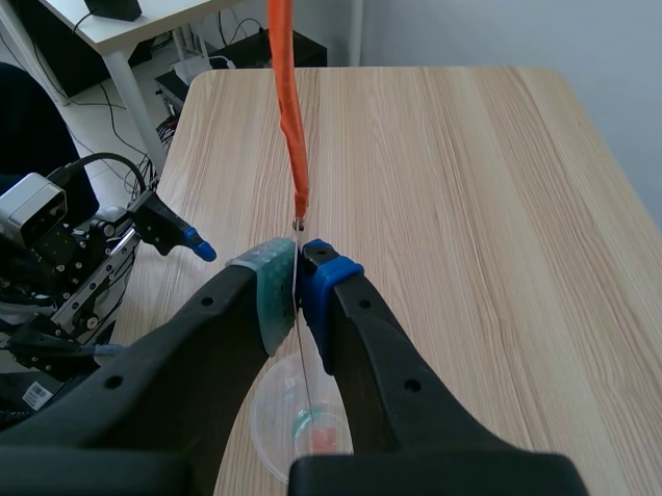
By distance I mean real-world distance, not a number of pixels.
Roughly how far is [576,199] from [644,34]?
0.39 metres

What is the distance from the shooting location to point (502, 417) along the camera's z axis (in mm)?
352

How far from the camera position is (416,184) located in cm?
51.8

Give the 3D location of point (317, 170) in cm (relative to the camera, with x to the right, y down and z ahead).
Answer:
(-1.7, -10.3, 53.6)

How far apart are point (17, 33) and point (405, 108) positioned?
1867mm

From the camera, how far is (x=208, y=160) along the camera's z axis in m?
0.55

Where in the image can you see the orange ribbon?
(286, 113)

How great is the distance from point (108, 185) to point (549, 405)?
5.854ft

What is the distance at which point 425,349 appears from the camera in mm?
389

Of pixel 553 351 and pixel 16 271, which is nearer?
pixel 16 271

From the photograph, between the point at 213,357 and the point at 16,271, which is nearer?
the point at 213,357

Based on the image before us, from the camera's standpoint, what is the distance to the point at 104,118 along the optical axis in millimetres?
1919

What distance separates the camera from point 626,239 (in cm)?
46.2

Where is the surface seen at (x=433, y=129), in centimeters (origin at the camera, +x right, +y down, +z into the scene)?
(14.7, -17.1, 58.1)

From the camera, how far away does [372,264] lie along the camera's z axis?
17.66 inches

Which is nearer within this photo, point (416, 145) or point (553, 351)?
point (553, 351)

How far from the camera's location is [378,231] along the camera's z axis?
0.47 m

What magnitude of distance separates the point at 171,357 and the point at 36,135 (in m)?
1.11
